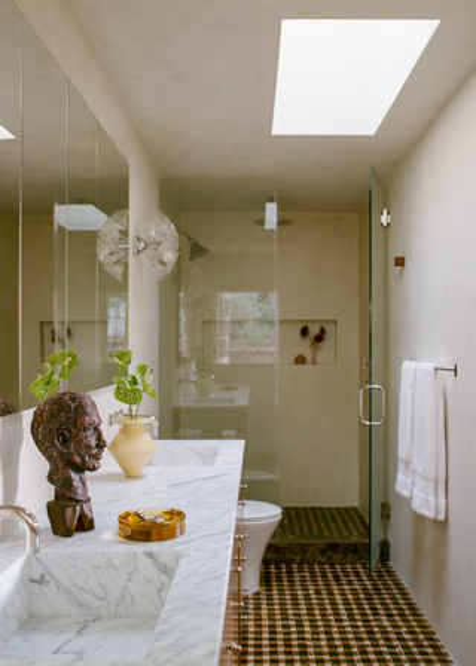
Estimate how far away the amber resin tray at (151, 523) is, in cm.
129.5
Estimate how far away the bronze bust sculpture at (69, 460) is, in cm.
132.0
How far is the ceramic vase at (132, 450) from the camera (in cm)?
191.8
